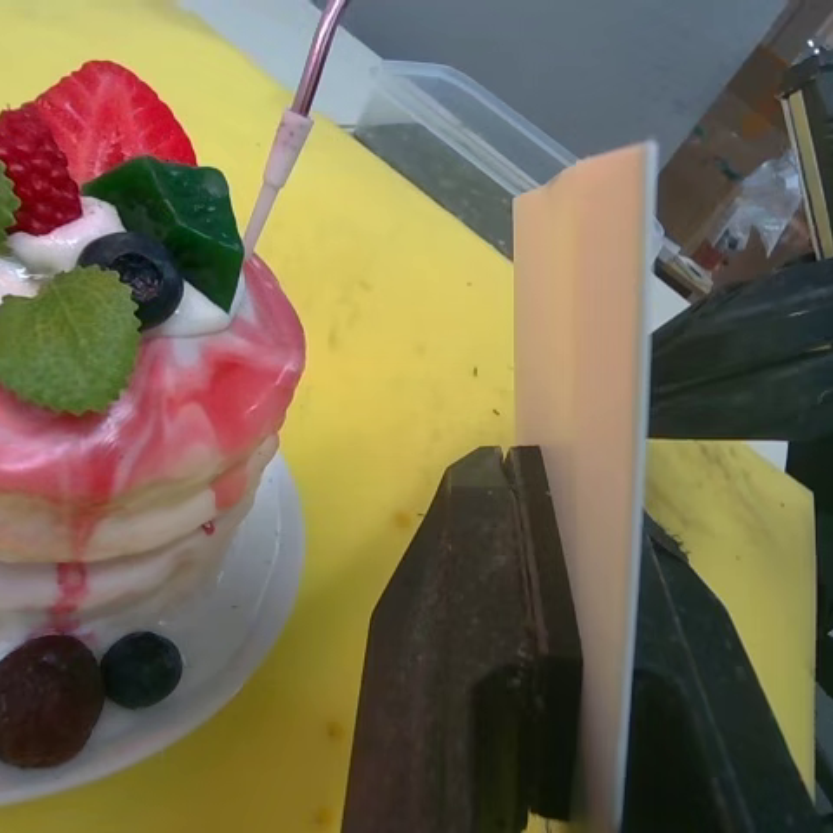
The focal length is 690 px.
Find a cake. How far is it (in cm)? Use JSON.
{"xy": [108, 360], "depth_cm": 8.2}
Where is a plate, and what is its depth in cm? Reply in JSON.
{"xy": [228, 629], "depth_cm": 13.1}
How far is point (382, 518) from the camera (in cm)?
18.5
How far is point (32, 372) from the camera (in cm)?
8.0
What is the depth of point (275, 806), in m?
0.122
